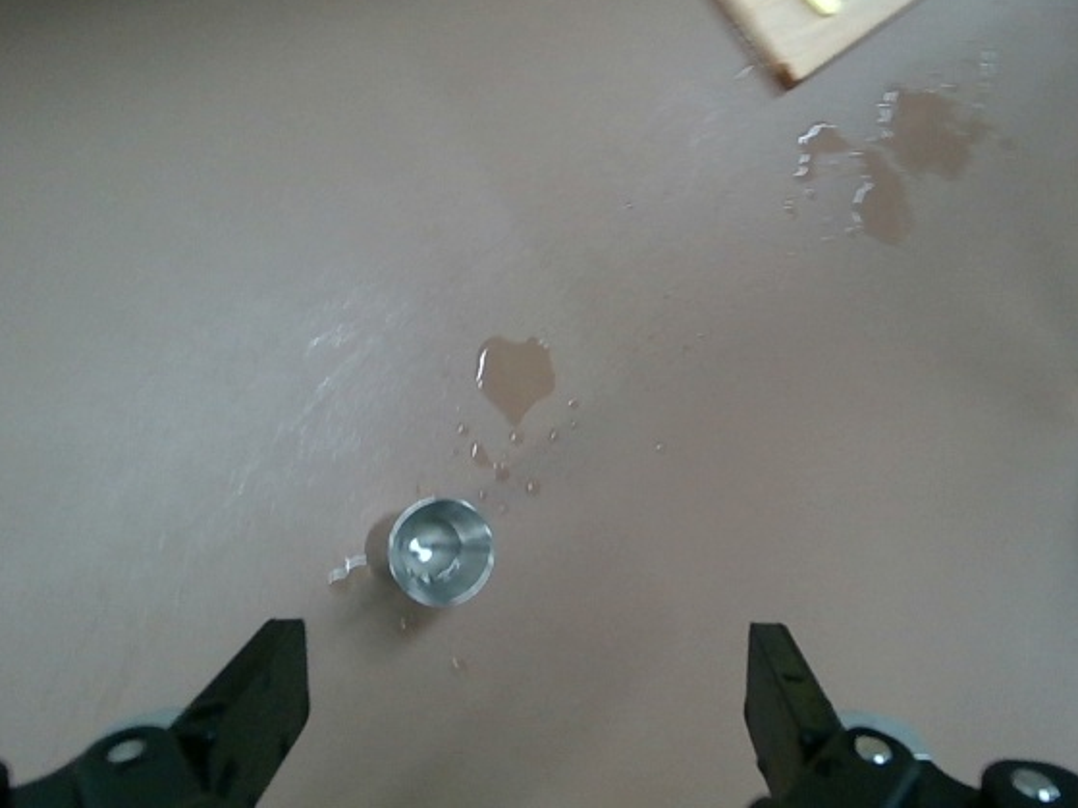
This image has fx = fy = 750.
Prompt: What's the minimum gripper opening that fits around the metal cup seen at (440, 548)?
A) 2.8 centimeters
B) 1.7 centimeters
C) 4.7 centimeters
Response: C) 4.7 centimeters

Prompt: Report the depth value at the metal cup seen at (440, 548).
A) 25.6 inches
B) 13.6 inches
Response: B) 13.6 inches

